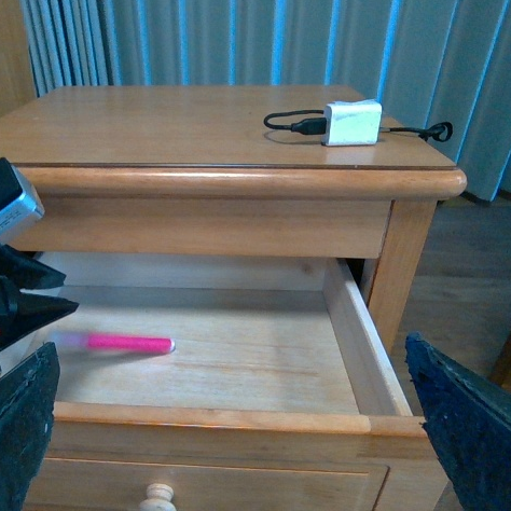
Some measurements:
### How do I reposition the tool tip sideways and up or down so it's aimed at the round pale knob? Report lengths in cm. Digits only. Use signs: + is right and down.
(-3.0, 20.7)

### How do I reposition the tool tip sideways and up or down so it's aimed at the drawer at pixel x=178, y=419? Report lengths in cm. Digits only. Use signs: + is right and down.
(-1.7, 14.1)

### To get my fingers lined up with the pink marker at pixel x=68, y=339, which way and how far do I move sideways? Report lengths in cm. Digits only. Positive means right.
-14.5

### The distance from the gripper fingertips to the white charger block is what? Report lengths in cm. Digits only.
34.7

### Robot self-check: advance 4 cm in gripper direction; still short of the round pale knob?
Yep.

### From the tips of the fingers, how far forward along the approach axis is the pink marker? Report lengths in cm. Digits only.
28.4

### How far past the fingertips, in the pointing direction, is the drawer at pixel x=178, y=419? Report lengths in cm. Digits only.
9.6

